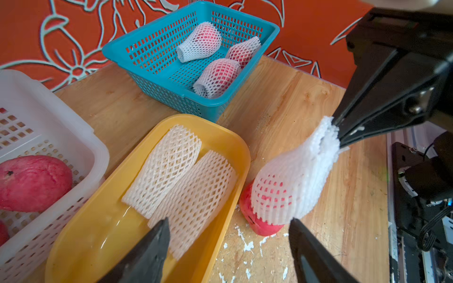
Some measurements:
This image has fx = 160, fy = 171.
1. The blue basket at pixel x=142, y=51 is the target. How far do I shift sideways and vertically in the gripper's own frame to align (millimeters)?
In the gripper frame, pointing the fingers straight at the blue basket at pixel x=142, y=51 calls for a shift of 199 millimeters to the left and 87 millimeters up.
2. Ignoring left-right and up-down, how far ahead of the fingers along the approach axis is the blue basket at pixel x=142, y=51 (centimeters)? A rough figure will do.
The gripper's remaining advance to be level with the blue basket at pixel x=142, y=51 is 35 centimeters.
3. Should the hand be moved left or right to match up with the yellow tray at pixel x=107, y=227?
Horizontally, the yellow tray at pixel x=107, y=227 is offset from the gripper to the left.
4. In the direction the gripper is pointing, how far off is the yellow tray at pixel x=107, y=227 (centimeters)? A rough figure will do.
In the pointing direction, the distance still to close between the jaws and the yellow tray at pixel x=107, y=227 is 8 centimeters.
